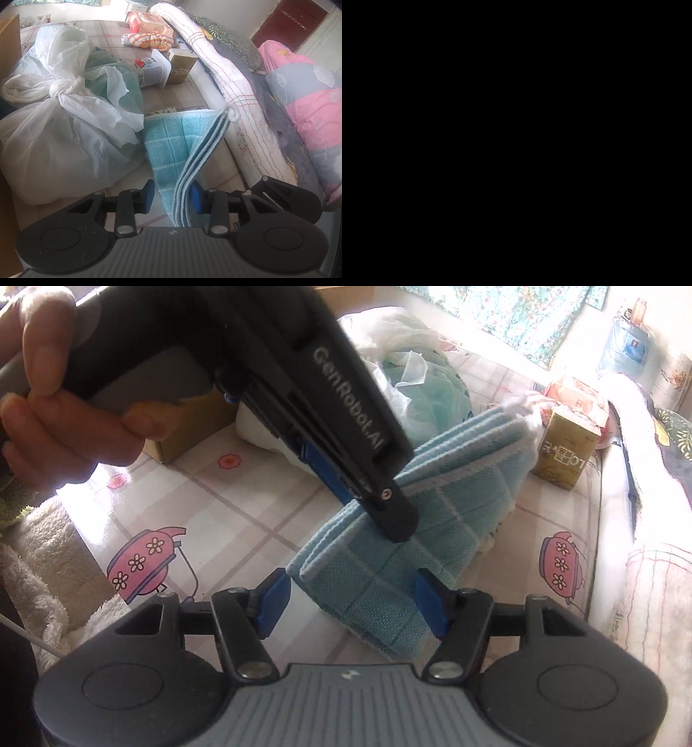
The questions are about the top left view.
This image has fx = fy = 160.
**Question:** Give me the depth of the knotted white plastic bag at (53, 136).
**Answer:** Roughly 0.109m.

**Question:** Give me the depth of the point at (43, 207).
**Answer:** Roughly 0.126m.

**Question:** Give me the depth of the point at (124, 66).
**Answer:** Roughly 0.166m.

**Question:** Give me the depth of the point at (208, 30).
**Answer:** Roughly 0.403m.

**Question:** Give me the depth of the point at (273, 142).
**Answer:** Roughly 0.278m.

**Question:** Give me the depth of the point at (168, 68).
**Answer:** Roughly 0.245m.

